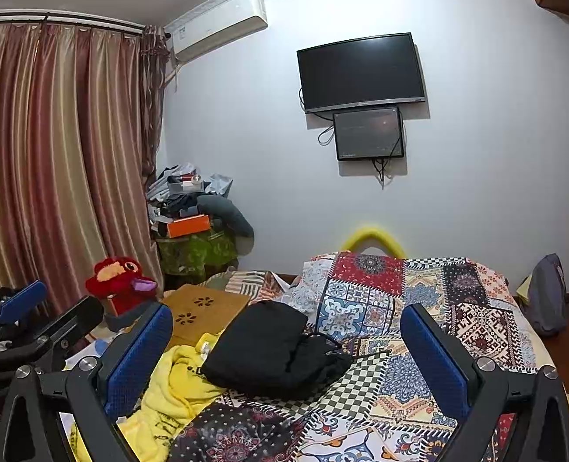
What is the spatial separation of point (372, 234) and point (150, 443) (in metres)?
1.536

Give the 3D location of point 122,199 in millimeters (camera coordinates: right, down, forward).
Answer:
(-1124, -221, 1607)

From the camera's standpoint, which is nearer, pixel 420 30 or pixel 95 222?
pixel 420 30

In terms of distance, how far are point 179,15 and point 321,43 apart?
1.381m

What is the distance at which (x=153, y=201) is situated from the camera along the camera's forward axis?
1848 millimetres

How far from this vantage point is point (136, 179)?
1709 millimetres

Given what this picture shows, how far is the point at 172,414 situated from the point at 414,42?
198.3cm

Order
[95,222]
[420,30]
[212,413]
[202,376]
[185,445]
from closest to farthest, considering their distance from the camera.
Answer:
1. [185,445]
2. [212,413]
3. [202,376]
4. [420,30]
5. [95,222]

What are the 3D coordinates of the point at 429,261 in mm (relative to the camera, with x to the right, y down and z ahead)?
(524, 111, 863)

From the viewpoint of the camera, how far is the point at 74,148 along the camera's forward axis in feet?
4.213

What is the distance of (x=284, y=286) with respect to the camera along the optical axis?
1.181 m

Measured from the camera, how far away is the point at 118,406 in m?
0.066

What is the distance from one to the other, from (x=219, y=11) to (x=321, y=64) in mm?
986

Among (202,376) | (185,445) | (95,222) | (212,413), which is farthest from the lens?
(95,222)

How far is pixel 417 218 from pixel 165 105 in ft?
7.372

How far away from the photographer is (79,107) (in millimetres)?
1308

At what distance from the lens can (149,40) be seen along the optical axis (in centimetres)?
167.2

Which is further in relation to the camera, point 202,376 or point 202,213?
point 202,213

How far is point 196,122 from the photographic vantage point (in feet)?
6.458

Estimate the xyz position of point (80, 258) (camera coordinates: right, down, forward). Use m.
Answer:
(-1.287, 0.173, 1.327)

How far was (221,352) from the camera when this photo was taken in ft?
1.754

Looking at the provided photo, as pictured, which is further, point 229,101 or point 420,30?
point 229,101

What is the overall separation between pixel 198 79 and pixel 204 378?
214.3 centimetres
